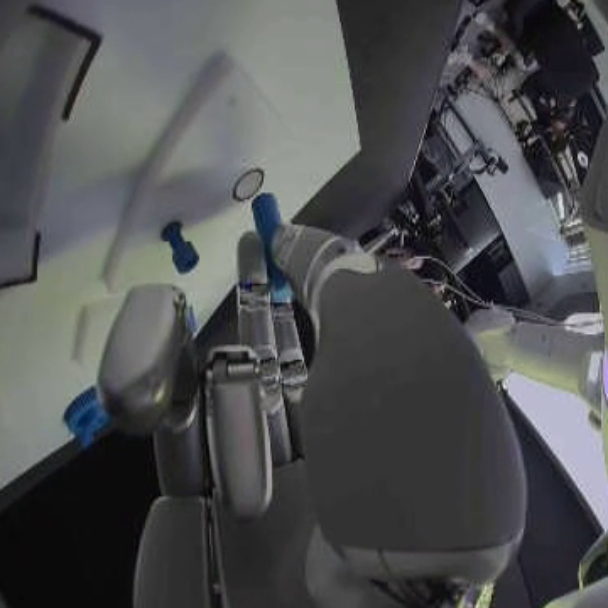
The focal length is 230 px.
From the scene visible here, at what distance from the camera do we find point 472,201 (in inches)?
42.14

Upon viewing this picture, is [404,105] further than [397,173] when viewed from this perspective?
No

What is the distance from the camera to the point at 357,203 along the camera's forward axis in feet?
1.136

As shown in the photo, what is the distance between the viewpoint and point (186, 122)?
2.99 inches

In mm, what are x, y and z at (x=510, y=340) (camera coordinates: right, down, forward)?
(394, 49, 317)

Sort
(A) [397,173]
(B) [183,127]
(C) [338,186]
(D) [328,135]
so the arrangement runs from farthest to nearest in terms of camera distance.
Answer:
1. (A) [397,173]
2. (C) [338,186]
3. (D) [328,135]
4. (B) [183,127]

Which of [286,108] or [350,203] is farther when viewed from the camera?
[350,203]

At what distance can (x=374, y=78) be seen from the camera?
12.7 cm

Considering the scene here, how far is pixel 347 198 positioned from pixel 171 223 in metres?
0.246

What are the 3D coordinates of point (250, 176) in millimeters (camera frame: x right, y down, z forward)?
(-33, -62, 130)

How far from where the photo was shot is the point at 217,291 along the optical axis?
0.767 feet

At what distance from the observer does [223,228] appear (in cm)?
15.4

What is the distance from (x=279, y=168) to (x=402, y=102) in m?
0.139

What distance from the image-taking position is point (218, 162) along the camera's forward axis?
105mm

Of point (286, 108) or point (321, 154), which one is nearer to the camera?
point (286, 108)

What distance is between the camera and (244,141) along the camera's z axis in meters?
0.107

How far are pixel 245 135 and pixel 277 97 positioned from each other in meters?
0.023

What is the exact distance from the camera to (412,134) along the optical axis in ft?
0.836

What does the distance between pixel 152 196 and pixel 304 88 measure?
3.49 inches

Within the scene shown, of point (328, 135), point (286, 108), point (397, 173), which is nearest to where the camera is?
point (286, 108)

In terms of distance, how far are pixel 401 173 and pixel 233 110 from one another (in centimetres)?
37.1

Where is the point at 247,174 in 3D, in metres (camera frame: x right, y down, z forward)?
(-0.035, -0.062, 0.127)

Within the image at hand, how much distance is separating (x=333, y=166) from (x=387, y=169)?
15.7cm
